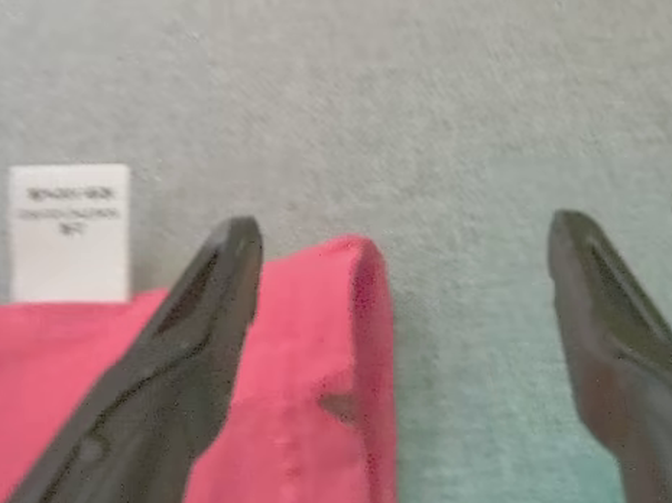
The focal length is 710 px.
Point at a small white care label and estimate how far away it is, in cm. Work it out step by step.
Pixel: (68, 200)
Edges: (69, 165), (69, 301)
Span in the image = 301 − 165 = 136 px
Real span ≈ 3.2 cm
Distance = focal length × real span ÷ span in the image = 710 × 3.2 ÷ 136 = 16.7 cm
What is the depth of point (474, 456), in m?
0.141
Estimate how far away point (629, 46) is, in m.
0.217
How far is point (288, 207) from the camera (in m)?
0.184
